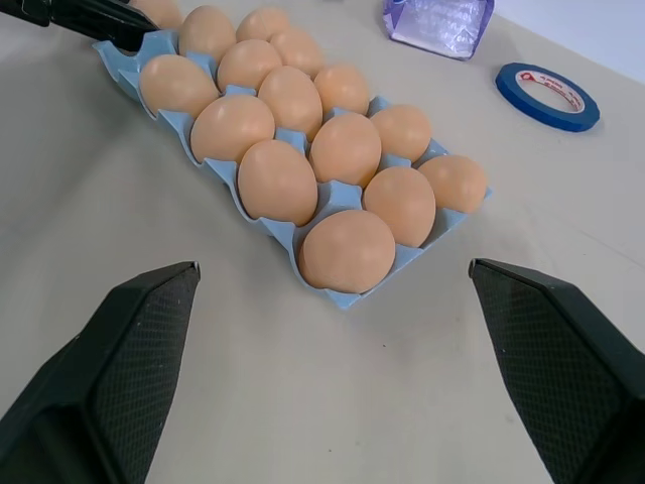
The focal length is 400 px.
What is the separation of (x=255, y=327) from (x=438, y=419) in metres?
0.10

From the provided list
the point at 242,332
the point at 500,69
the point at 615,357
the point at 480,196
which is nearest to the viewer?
the point at 615,357

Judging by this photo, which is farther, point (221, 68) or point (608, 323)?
point (221, 68)

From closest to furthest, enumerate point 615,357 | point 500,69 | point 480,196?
point 615,357
point 480,196
point 500,69

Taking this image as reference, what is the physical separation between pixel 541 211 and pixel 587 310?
27.2cm

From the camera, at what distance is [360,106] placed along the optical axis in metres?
0.27

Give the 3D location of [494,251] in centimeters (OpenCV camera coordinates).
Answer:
(12.0, 0.7, 26.7)

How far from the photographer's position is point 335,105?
26.6 centimetres

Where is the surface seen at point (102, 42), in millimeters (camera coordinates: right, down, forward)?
(-141, -130, 258)

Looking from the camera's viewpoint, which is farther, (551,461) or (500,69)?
(500,69)

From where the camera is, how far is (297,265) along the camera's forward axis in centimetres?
20.0

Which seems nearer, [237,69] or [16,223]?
[16,223]

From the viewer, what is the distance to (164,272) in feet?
0.29

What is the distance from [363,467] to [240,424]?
5.4 centimetres

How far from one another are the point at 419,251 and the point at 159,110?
16.9 cm

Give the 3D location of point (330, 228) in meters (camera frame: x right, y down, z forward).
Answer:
(0.006, -0.007, 0.200)

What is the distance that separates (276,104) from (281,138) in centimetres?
2.7

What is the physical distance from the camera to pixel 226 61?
0.27 metres

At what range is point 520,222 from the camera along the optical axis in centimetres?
29.3

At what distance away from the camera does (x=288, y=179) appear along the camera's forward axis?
0.21m

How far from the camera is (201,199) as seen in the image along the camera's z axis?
240 mm

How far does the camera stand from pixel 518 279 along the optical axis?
0.08 meters

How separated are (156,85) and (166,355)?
0.20 meters
